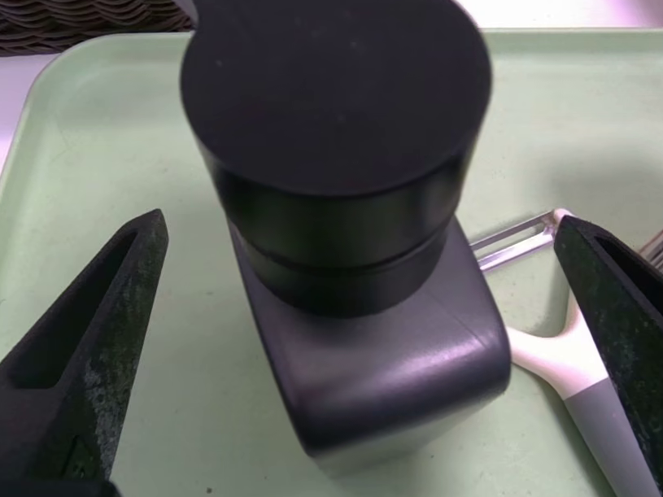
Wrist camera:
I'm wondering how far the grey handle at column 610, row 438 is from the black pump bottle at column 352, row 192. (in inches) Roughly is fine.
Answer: roughly 6 inches
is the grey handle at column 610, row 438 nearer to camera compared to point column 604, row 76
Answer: yes
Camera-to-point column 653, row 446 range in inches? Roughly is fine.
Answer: roughly 3 inches
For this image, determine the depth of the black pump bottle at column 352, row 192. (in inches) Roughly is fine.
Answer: roughly 2 inches
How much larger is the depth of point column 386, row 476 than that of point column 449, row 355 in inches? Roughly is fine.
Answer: roughly 3 inches
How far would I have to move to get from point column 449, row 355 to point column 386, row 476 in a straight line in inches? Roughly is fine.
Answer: roughly 4 inches
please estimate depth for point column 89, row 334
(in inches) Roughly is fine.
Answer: roughly 3 inches
